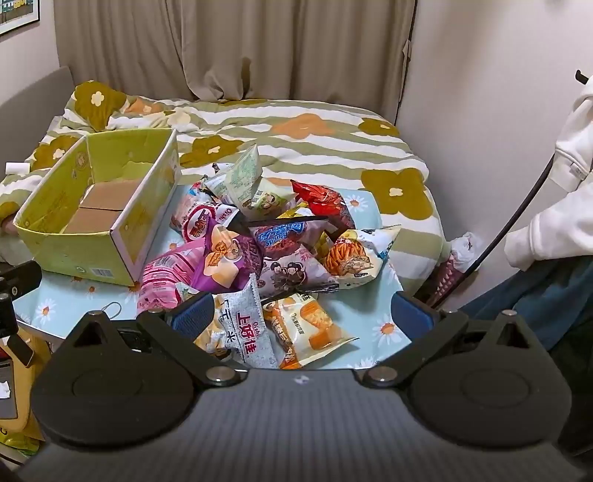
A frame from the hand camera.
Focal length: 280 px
Operator: Need to know if the point at (392,48) is further from the camera than the point at (487,58). Reply YES or NO.
Robot: YES.
Operator: 1 m — is the point at (517,135) closer than that to the camera? Reply YES or NO.
Robot: YES.
Operator: What's the depth to the point at (373,255), in metres? A rough figure will do.
Robot: 0.39 m.
Operator: Tell me if the point at (394,171) is nearer to the camera than 0.5 m. Reply YES or NO.
Robot: NO.
Operator: What distance separates the point at (478,129) from the point at (517,135), in metres? A rough figure will do.
Robot: 0.21 m.
Operator: Please report the distance between the lens and the point at (471,286). [metres] A rough figure will do.
Robot: 0.89 m.
